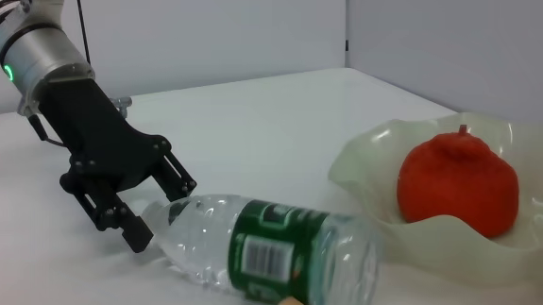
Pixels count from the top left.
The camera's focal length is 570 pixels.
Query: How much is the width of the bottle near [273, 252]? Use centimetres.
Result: Around 6 centimetres
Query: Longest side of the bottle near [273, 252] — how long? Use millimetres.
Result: Around 149 millimetres
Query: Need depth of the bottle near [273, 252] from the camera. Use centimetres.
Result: Around 34 centimetres
